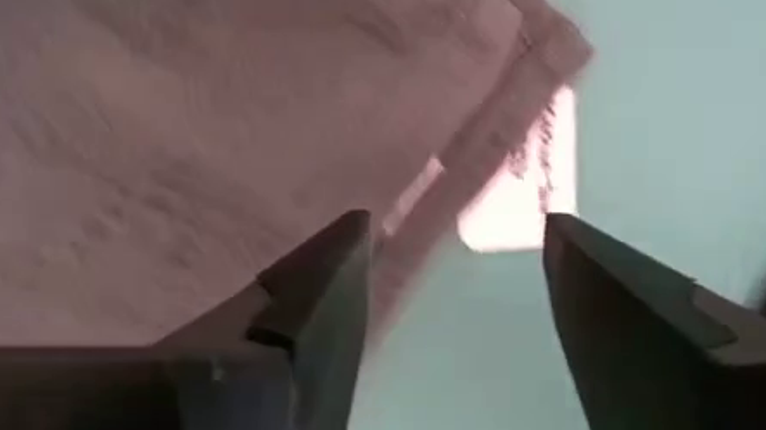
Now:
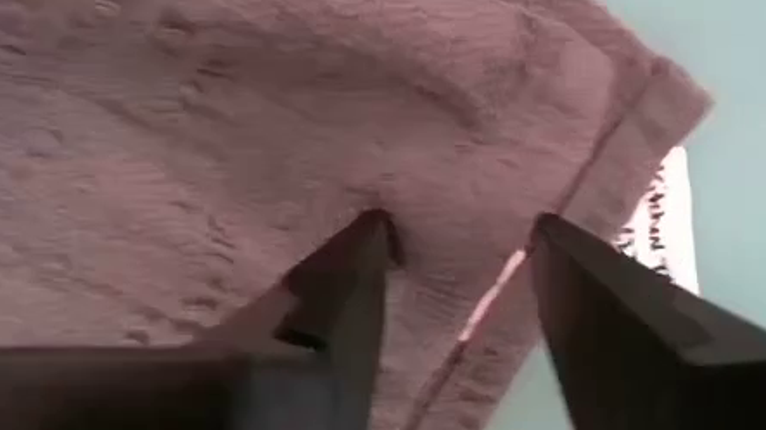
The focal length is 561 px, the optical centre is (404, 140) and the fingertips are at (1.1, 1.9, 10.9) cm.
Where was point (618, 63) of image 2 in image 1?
[524, 14]
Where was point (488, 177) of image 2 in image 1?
[414, 96]
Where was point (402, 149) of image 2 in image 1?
[345, 68]
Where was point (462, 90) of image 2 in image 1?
[398, 25]
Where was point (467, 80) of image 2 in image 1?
[403, 16]
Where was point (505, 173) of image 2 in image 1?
[428, 94]
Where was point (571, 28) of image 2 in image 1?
out of view
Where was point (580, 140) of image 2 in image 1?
[488, 72]
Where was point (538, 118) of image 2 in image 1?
[457, 52]
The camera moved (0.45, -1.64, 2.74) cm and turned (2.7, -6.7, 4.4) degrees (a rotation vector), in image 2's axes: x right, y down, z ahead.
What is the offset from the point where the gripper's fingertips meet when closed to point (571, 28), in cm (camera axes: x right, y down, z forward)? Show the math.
Match in image 1: out of view, so can't triangulate
Depth by eye ≈ 13.3 cm
Right of the camera = (x - centre x) * depth / focal length = (571 - 404) * 13.3 / 561 = 4.0 cm
Down from the camera = (y - centre y) * depth / focal length = (28 - 140) * 13.3 / 561 = -2.7 cm
From the fingertips = (right, down, depth) - fingertips = (4.0, -2.7, 13.3) - (1.1, 1.9, 10.9) = (2.9, -4.6, 2.4) cm
Between the fingers? no
